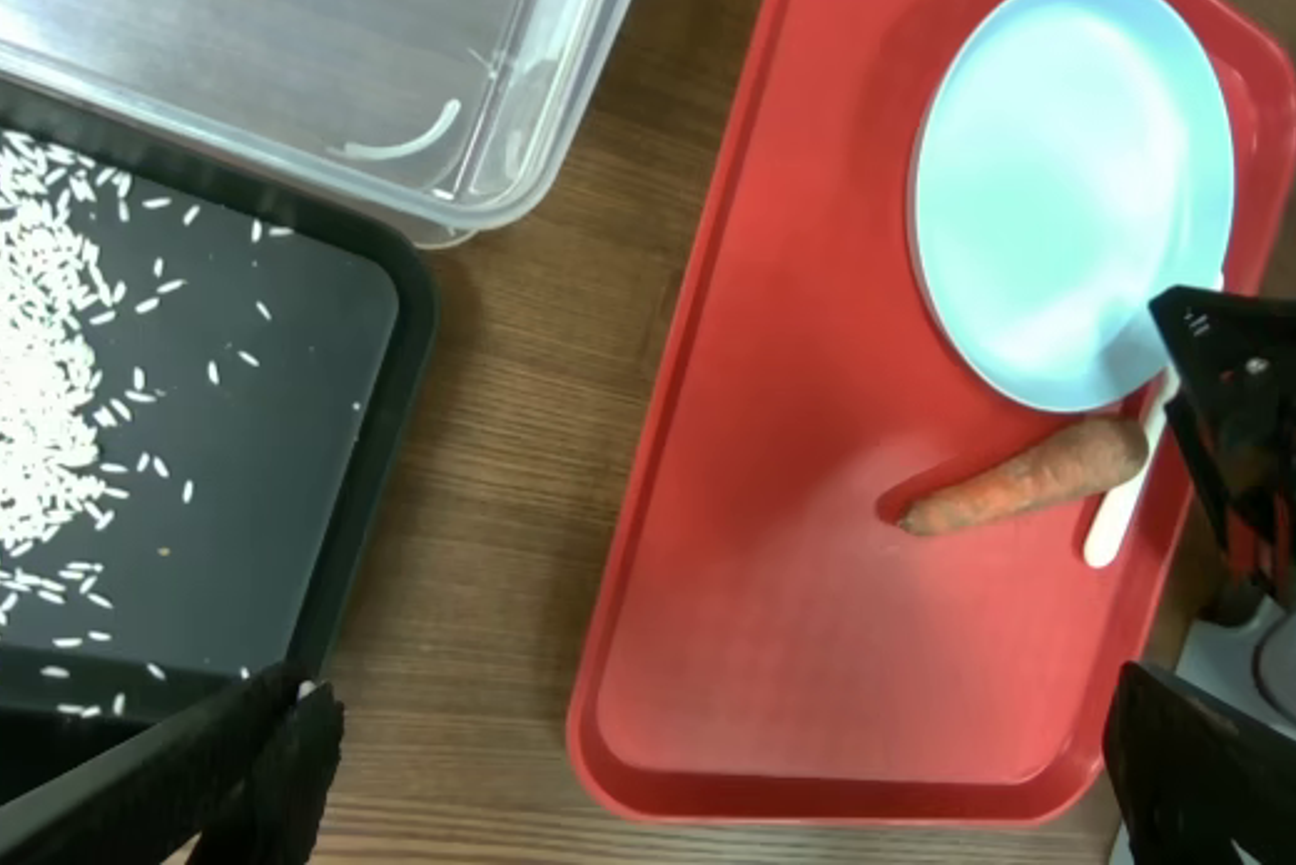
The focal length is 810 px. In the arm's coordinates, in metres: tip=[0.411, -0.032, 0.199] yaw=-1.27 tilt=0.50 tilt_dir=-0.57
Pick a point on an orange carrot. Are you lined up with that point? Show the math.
Orange carrot: pixel (1087, 457)
Going straight down, the gripper lands at: (491, 435)
Gap right in the picture ≈ 0.252 m
Gap up in the picture ≈ -0.019 m
Picture right, in the arm's axes = (cos(yaw), sin(yaw)) = (cos(-1.27), sin(-1.27)) = (0.296, -0.955)
Picture up, in the arm's axes = (-sin(yaw), cos(yaw)) = (0.955, 0.296)
Move = gap right × picture right + gap up × picture up = 0.252 × (0.296, -0.955) + (-0.019) × (0.955, 0.296) = (0.056, -0.246) m
New position = tip + move = (0.411, -0.032) + (0.056, -0.246) = (0.467, -0.278) m
Distance to move = √(0.056² + (-0.246)²) = 0.252 m
Lined up (within 0.02 m)? 0.252 ≥ 0.02, so no
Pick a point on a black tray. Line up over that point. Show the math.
Black tray: pixel (230, 567)
Going straight down, the gripper lands at: (491, 435)
Gap right in the picture ≈ -0.083 m
Gap up in the picture ≈ -0.037 m
Picture right, in the arm's axes = (cos(yaw), sin(yaw)) = (cos(-1.27), sin(-1.27)) = (0.296, -0.955)
Picture up, in the arm's axes = (-sin(yaw), cos(yaw)) = (0.955, 0.296)
Move = gap right × picture right + gap up × picture up = -0.083 × (0.296, -0.955) + (-0.037) × (0.955, 0.296) = (-0.060, 0.068) m
New position = tip + move = (0.411, -0.032) + (-0.060, 0.068) = (0.351, 0.036) m
Distance to move = √((-0.060)² + 0.068²) = 0.091 m
Lined up before moving (within 0.02 m)? 0.091 ≥ 0.02, so no
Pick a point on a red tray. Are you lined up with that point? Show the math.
Red tray: pixel (851, 674)
Going straight down, the gripper lands at: (491, 435)
Gap right in the picture ≈ 0.153 m
Gap up in the picture ≈ -0.118 m
Picture right, in the arm's axes = (cos(yaw), sin(yaw)) = (cos(-1.27), sin(-1.27)) = (0.296, -0.955)
Picture up, in the arm's axes = (-sin(yaw), cos(yaw)) = (0.955, 0.296)
Move = gap right × picture right + gap up × picture up = 0.153 × (0.296, -0.955) + (-0.118) × (0.955, 0.296) = (-0.067, -0.181) m
New position = tip + move = (0.411, -0.032) + (-0.067, -0.181) = (0.344, -0.213) m
Distance to move = √((-0.067)² + (-0.181)²) = 0.193 m
Lined up (within 0.02 m)? 0.193 ≥ 0.02, so no
